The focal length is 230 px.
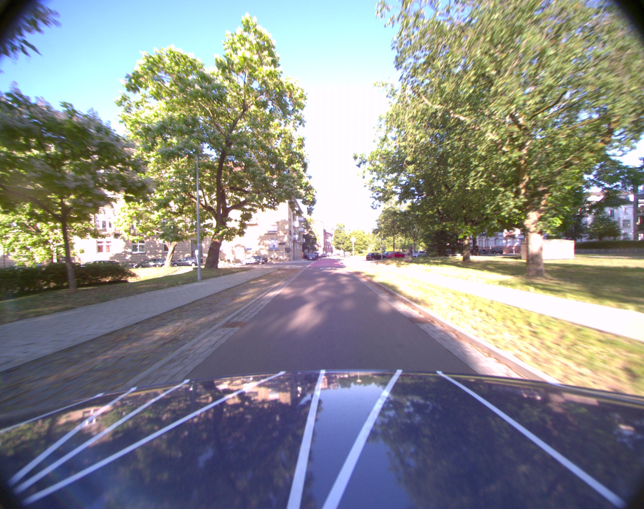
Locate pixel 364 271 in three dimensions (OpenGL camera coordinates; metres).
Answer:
(3.13, -1.09, -17.04)

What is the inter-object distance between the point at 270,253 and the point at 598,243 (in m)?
57.0

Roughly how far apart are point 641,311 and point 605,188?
43.7 metres

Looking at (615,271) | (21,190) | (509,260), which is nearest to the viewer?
(21,190)

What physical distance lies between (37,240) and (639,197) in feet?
258

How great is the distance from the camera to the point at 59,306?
21.9 feet

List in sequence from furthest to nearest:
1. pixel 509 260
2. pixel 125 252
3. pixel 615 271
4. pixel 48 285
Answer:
pixel 125 252 > pixel 509 260 > pixel 615 271 > pixel 48 285

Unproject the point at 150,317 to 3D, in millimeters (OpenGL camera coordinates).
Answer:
(-4688, -1636, -6142)

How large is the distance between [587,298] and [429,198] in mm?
11103

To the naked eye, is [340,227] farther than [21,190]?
Yes

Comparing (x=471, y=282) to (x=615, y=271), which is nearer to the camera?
(x=471, y=282)

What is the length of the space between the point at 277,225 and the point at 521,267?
3714cm

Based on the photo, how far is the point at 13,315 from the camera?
5767 millimetres

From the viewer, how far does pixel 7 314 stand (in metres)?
5.87

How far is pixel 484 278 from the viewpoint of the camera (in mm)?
10049

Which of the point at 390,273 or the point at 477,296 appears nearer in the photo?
the point at 477,296

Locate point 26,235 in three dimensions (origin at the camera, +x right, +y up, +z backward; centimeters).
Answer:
(-2549, 182, -1944)

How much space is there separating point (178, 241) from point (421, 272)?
53.2 ft

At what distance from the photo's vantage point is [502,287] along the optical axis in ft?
26.8

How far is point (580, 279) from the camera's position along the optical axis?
28.8 ft

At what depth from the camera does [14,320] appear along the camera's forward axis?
549 cm

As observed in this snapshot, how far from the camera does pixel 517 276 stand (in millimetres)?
10197

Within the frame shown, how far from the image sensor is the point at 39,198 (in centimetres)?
703
